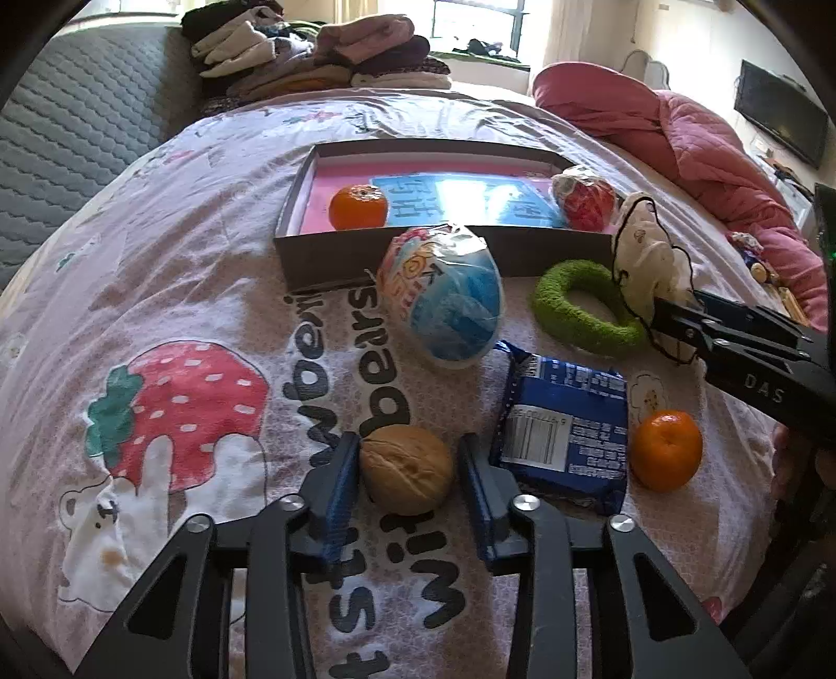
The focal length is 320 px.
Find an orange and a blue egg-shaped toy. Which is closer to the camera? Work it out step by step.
Orange: at (359, 206), depth ≈ 18.7 cm
Blue egg-shaped toy: at (444, 297), depth ≈ 11.2 cm
Comparison: 11.2 < 18.7
Closer to the camera: blue egg-shaped toy
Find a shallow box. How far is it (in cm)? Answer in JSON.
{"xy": [323, 256], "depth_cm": 16.8}
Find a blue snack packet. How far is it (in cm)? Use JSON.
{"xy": [564, 433], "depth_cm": 10.9}
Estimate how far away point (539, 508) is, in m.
0.074
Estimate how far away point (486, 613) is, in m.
0.084
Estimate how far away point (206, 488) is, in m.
0.102
